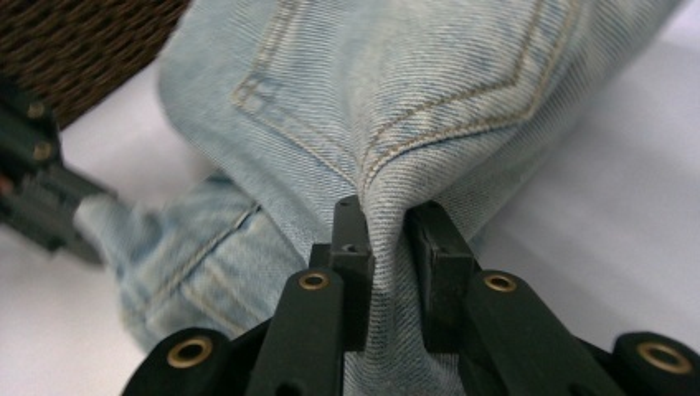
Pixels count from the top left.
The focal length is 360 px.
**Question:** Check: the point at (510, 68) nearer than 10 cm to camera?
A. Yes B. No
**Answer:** A

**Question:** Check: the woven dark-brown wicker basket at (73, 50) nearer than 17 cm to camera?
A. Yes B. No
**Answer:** B

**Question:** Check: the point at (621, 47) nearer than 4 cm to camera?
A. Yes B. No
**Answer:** B

